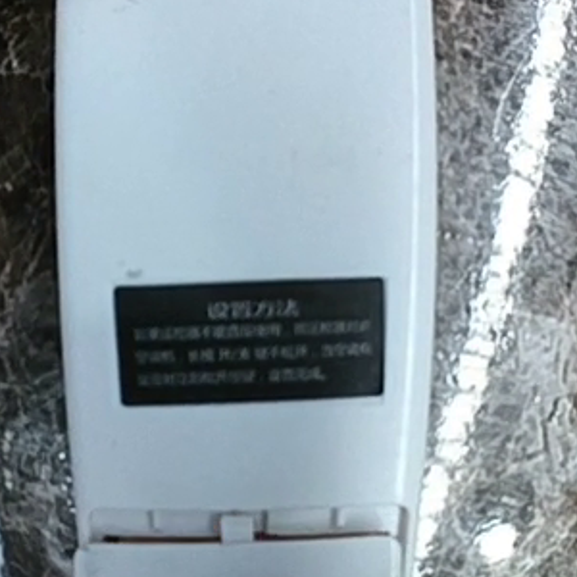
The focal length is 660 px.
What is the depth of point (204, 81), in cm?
8.2
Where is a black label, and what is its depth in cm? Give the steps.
Pixel: (237, 341)
Edge pixels: (119, 347), (384, 337)
Span in pixels = √((384 - 119)² + (347 - 337)²) = 265 px
True span ≈ 3.6 cm
Depth = focal length × true span / span in pixels = 660 × 3.6 / 265 = 9.0 cm
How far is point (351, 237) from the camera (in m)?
0.09
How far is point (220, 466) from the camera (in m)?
0.09
